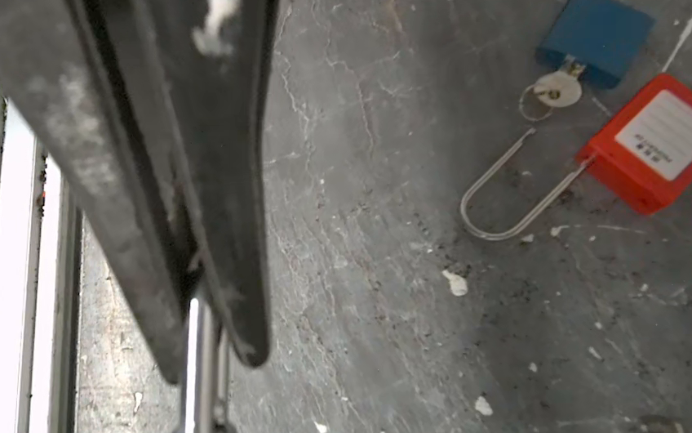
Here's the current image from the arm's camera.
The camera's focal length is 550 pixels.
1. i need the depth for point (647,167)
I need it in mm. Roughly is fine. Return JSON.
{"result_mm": 283}
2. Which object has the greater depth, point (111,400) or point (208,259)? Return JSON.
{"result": "point (111,400)"}
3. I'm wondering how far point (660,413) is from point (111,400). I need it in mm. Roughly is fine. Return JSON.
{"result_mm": 244}
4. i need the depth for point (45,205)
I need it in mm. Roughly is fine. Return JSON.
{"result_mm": 285}
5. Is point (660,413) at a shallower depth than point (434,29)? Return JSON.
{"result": true}
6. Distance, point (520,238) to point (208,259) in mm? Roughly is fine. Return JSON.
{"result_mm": 239}
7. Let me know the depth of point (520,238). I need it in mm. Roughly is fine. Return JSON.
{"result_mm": 293}
